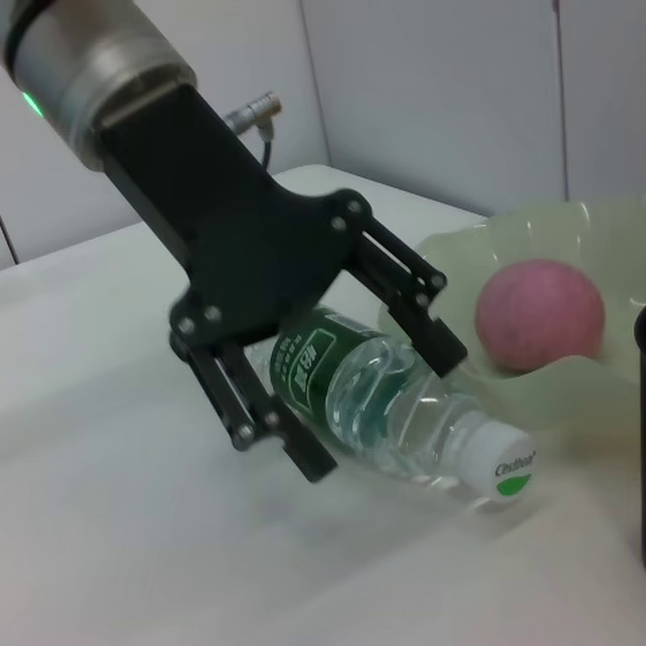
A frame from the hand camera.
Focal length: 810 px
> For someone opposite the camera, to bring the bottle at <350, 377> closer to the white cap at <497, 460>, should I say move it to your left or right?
left
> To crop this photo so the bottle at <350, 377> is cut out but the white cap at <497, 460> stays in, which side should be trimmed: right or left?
left
